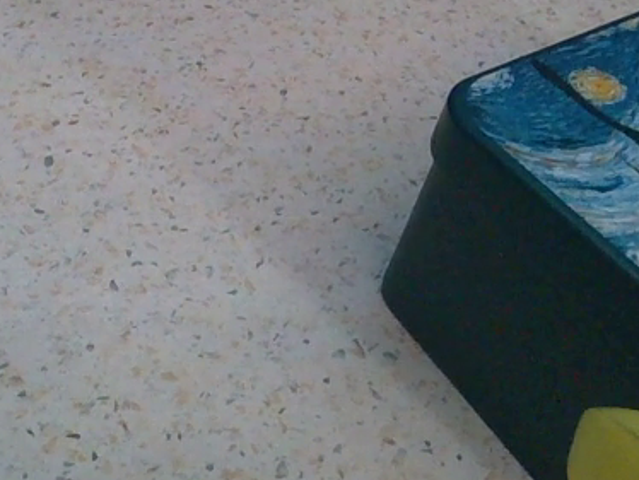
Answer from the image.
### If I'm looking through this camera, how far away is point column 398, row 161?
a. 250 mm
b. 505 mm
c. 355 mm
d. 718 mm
a

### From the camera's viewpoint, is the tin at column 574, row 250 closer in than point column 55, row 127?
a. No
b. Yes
b

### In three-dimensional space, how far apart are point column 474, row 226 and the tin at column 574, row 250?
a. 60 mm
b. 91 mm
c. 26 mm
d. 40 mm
c

